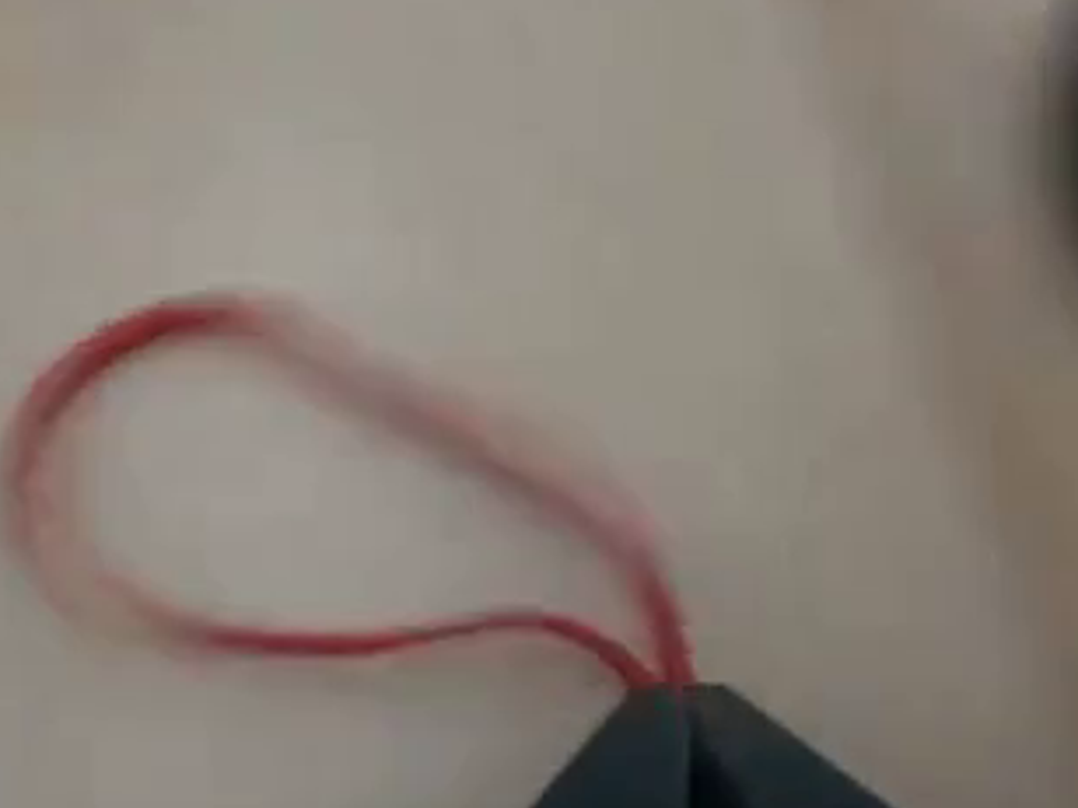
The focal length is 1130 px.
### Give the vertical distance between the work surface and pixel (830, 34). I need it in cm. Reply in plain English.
Pixel (830, 34) is 0.0 centimeters above the work surface.

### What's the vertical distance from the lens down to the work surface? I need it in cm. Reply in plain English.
The camera is 10.4 centimeters above the work surface.

